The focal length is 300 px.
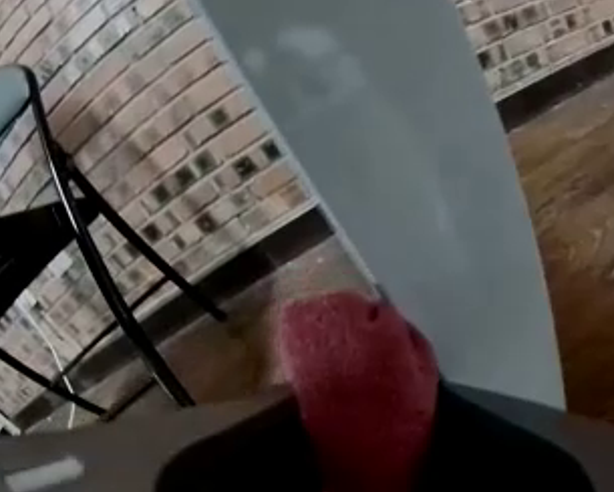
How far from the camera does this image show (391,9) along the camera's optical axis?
0.059 metres

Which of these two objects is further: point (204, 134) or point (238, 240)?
point (238, 240)

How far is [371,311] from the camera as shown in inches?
3.40

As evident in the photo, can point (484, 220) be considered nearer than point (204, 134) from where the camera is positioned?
Yes

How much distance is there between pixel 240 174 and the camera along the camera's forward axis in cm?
71.2

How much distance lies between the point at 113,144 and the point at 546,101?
111.1cm

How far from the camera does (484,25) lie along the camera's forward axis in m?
0.549

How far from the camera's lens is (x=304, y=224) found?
2.493 feet

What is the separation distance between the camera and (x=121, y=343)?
900 mm

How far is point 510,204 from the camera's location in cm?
7.6

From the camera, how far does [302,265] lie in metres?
0.737

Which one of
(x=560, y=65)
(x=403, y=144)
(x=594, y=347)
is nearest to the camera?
(x=403, y=144)

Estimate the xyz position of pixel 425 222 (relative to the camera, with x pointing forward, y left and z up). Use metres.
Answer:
(0.078, -0.032, 0.006)

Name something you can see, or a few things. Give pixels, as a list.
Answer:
- cloth [361,402]

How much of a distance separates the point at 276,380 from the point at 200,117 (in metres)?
0.560

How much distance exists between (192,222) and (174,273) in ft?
0.512

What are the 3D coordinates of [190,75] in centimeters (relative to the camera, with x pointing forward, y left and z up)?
(62.0, 27.0, 36.5)

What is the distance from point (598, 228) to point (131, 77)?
92.1 cm
